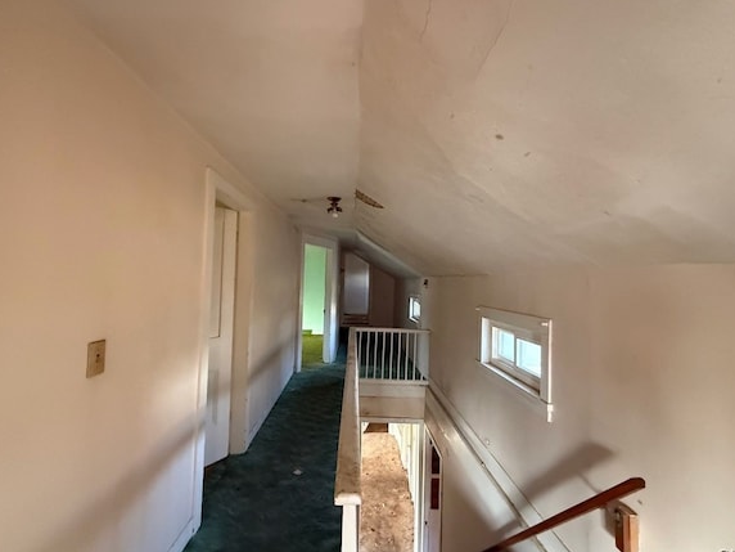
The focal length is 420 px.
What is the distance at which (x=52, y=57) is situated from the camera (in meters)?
1.09

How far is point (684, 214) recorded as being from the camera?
3.68ft

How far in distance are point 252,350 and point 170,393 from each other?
4.77ft

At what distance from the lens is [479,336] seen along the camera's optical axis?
11.4 ft

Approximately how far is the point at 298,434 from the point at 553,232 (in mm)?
2875

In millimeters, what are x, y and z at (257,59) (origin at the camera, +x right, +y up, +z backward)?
(-368, 722, -1367)

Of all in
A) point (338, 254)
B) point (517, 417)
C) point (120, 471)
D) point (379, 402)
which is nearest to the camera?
point (120, 471)

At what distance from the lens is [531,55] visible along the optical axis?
89cm

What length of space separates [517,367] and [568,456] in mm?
922

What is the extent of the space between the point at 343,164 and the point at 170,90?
1.15m

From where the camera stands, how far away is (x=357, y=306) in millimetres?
10836

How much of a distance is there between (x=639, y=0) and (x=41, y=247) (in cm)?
142

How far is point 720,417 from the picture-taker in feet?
4.27

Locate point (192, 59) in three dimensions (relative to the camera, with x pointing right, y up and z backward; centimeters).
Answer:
(-60, 73, -139)

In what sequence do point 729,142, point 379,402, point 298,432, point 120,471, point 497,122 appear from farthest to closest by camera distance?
point 379,402 → point 298,432 → point 120,471 → point 497,122 → point 729,142

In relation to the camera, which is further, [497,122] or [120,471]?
[120,471]

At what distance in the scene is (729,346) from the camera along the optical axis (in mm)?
1264

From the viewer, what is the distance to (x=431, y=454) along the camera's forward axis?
5.56 m

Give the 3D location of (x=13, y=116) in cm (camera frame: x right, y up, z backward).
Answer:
(-85, 38, -97)

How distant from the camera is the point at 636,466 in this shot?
5.32 ft

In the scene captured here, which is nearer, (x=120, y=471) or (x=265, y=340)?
(x=120, y=471)

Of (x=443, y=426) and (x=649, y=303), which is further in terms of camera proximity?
(x=443, y=426)

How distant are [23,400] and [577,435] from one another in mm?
2175
